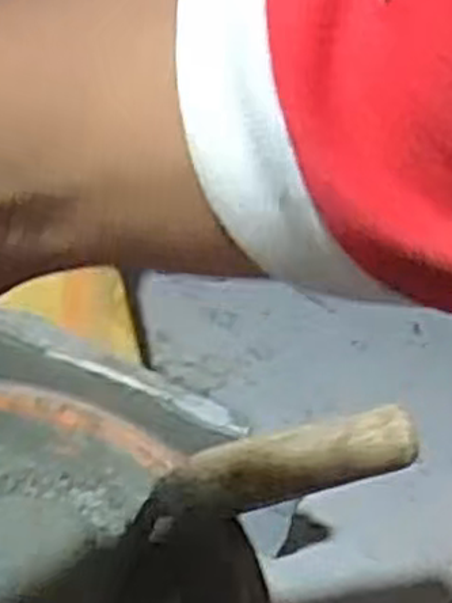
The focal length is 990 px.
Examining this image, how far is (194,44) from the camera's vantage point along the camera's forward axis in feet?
0.571

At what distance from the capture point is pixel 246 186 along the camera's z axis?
17.4cm

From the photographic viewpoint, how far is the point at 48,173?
0.631 ft

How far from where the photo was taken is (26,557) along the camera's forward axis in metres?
0.489

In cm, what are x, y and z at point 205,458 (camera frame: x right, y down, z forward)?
(-1.0, 7.5, 48.0)

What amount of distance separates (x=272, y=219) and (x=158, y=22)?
0.044 m

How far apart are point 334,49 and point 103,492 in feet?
1.324

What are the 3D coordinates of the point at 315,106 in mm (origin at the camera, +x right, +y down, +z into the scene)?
(15, -32, 165)

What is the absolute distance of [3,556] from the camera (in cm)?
48.7

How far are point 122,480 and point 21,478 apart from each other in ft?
0.181

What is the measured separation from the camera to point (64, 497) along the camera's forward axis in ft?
1.727

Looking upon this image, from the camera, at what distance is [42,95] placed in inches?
7.47

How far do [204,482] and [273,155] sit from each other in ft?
1.054

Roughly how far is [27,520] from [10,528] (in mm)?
10

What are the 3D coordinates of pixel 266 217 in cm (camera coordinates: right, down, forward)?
(0.7, -1.5, 17.7)

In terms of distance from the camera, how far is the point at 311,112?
16.5cm

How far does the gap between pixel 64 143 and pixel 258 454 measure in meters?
0.306

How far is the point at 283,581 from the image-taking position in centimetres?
72.6
